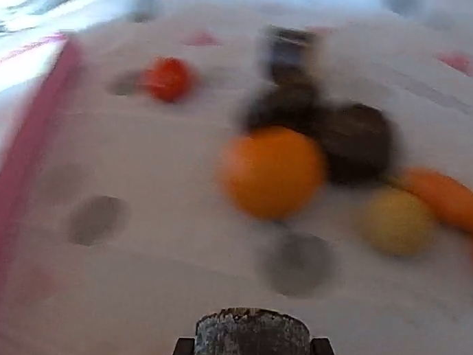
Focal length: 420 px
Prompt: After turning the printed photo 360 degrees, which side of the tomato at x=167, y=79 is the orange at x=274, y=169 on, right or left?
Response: right

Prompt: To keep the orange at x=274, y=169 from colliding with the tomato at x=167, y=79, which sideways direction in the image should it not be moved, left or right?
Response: left

